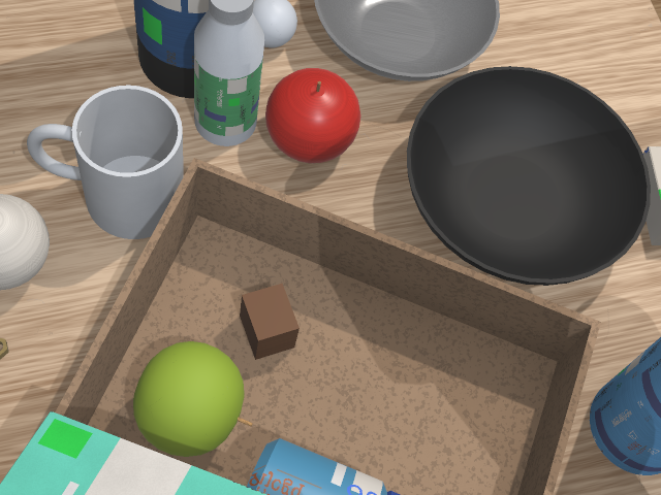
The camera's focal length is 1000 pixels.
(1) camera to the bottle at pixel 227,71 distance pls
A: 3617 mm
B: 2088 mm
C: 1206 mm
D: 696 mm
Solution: D: 696 mm
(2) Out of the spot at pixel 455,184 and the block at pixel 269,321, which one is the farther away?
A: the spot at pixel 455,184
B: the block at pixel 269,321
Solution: A: the spot at pixel 455,184
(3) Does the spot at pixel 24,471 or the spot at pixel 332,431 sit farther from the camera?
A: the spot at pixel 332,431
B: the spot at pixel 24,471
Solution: A: the spot at pixel 332,431
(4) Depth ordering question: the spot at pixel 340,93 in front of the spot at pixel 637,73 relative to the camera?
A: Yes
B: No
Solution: A: Yes
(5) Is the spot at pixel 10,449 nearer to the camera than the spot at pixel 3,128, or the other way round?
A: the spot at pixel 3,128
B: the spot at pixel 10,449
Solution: B: the spot at pixel 10,449
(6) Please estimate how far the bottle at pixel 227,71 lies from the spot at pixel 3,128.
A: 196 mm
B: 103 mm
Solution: A: 196 mm
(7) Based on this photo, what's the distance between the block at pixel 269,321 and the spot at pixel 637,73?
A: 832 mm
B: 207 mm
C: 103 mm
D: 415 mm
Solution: D: 415 mm
